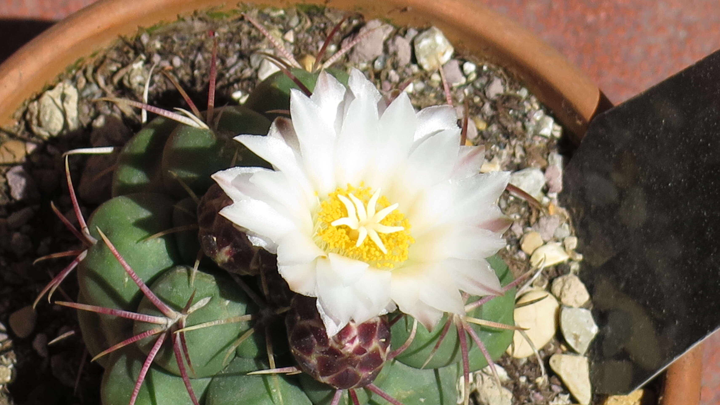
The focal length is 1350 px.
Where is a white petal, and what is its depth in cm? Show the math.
Position in the image: (314, 141)
Edges: (298, 90), (327, 190)
Size in the image = √((327 − 298)² + (190 − 90)²) = 104 px
Real size ≈ 1.5 cm
Depth = focal length × real size ÷ size in the image = 1350 × 1.5 ÷ 104 = 19.5 cm
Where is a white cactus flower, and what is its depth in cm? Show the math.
Position in the image: (369, 206)
Edges: (236, 138), (498, 282)
Size in the image = √((498 − 236)² + (282 − 138)²) = 299 px
Real size ≈ 4.4 cm
Depth = focal length × real size ÷ size in the image = 1350 × 4.4 ÷ 299 = 19.9 cm
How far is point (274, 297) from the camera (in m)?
0.216
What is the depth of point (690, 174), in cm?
25.7
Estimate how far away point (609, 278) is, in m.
0.279
